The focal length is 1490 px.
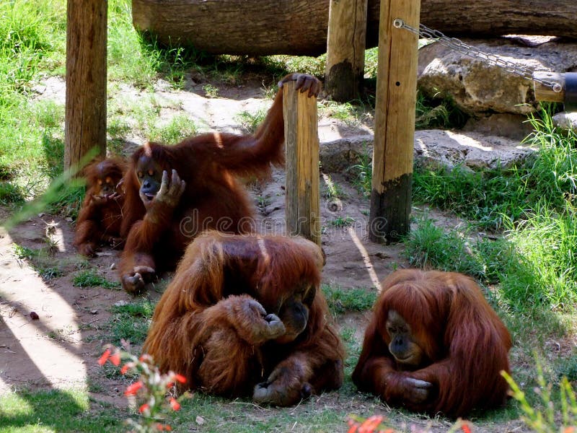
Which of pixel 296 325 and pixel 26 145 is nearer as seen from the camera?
pixel 296 325

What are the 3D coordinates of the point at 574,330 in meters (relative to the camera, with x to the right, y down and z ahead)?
(1.78, 0.71, 9.27)

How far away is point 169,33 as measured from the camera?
16.4 metres

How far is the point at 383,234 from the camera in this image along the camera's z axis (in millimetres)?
11586

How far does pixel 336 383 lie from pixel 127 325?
1.97m

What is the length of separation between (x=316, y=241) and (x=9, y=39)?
821 cm

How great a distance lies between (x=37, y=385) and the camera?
7352 mm

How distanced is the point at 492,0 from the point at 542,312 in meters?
5.46

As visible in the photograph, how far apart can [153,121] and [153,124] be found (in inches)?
3.6

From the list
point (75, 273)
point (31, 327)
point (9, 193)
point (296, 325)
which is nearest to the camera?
point (296, 325)

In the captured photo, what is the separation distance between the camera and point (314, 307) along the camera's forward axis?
7.71 metres

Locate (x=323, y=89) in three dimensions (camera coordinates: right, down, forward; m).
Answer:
(0.37, -1.33, 15.62)

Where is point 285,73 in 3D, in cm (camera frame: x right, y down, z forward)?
(-4, -158, 1658)

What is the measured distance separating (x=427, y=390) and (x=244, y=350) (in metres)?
0.88

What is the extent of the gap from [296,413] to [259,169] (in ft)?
14.7

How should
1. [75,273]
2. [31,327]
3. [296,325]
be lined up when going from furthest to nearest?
[75,273]
[31,327]
[296,325]

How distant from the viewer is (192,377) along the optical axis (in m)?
7.21

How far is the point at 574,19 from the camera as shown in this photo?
1391 cm

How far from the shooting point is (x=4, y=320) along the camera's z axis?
928 centimetres

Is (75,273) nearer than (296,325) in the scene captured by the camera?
No

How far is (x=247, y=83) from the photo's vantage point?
1641cm

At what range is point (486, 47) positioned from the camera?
1449 cm

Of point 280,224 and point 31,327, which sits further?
point 280,224
